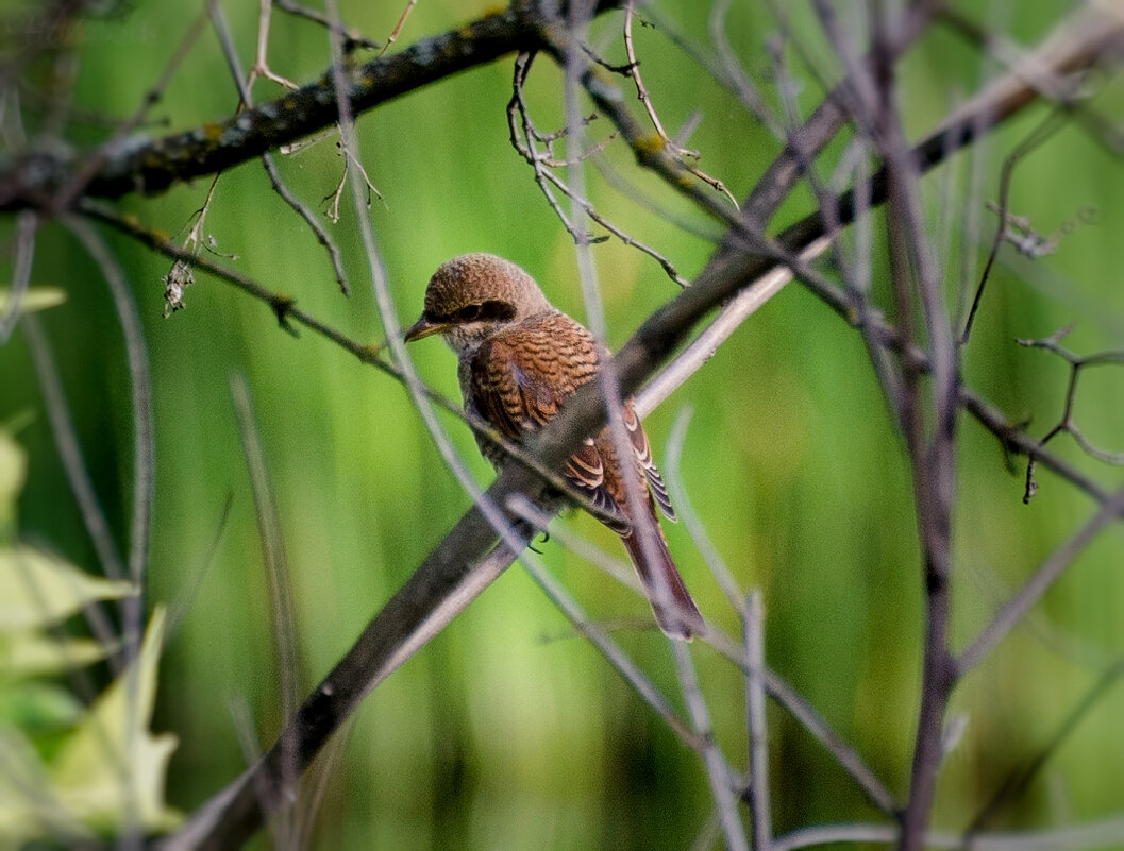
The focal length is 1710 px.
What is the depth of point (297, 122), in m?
0.679
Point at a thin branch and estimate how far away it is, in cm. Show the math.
Position in the image: (1005, 199)
Edge pixels: (960, 342), (1059, 106)
Size in the image = √((1059 − 960)² + (342 − 106)²) = 256 px
Real size ≈ 8.8 cm
Distance = focal length × real size ÷ size in the image = 1710 × 8.8 ÷ 256 = 58.8 cm
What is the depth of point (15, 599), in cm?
55.5
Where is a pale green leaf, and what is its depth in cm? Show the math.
Position in the image: (119, 751)
Edge pixels: (101, 830), (160, 608)
Size in the image = √((160 − 101)² + (830 − 608)²) = 230 px
Real size ≈ 7.5 cm
Distance = focal length × real size ÷ size in the image = 1710 × 7.5 ÷ 230 = 55.8 cm
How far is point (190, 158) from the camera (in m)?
0.664
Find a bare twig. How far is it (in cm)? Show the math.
Position in the image: (138, 427)
Edge pixels: (84, 221), (132, 659)
Size in the image = √((132 − 84)² + (659 − 221)²) = 441 px
Real size ≈ 15.4 cm
Distance = focal length × real size ÷ size in the image = 1710 × 15.4 ÷ 441 = 59.7 cm
